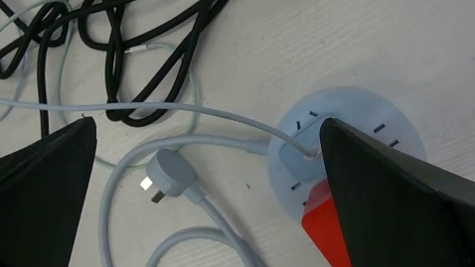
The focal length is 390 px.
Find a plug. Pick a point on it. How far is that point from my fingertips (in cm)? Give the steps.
Where the fingertips would meet: at (208, 128), depth ~ 14.9 cm
Plug: at (171, 174), depth ~ 29.2 cm
Ahead = object depth - fingertip depth = 29.2 - 14.9 = 14.3 cm
Right of the fingertips ~ -2.9 cm
Down from the fingertips ~ 5.1 cm
Straight-line distance = sqrt(ahead**2 + right**2 + down**2) = sqrt(14.3**2 + (-2.9)**2 + 5.1**2) = 15.5 cm
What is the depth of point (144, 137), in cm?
33.2
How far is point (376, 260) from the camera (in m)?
0.102
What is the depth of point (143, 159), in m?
0.332
